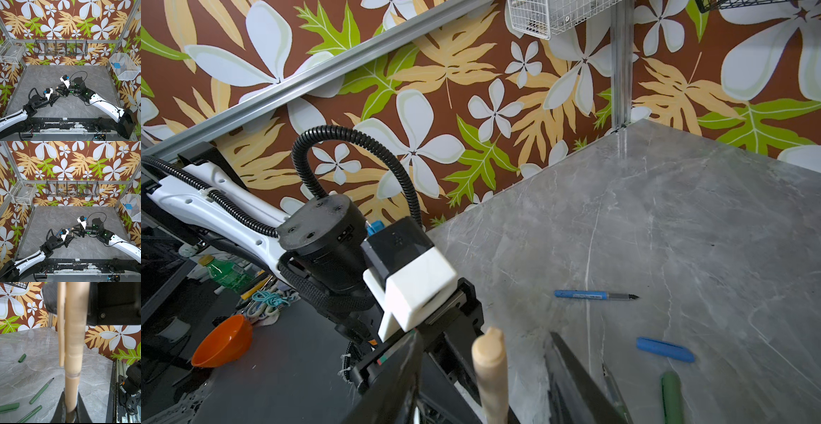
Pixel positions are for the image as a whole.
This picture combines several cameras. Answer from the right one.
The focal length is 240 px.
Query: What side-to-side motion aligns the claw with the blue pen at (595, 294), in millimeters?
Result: That's 186 millimeters right.
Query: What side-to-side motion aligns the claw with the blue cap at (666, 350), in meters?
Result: Should be 0.236 meters right.
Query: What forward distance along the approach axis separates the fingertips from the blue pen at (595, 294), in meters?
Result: 0.219 meters or so.
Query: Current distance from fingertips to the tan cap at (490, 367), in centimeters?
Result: Around 1.2 centimeters to the tan cap at (490, 367).
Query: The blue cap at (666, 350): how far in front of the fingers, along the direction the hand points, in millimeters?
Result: Looks like 130 millimeters.
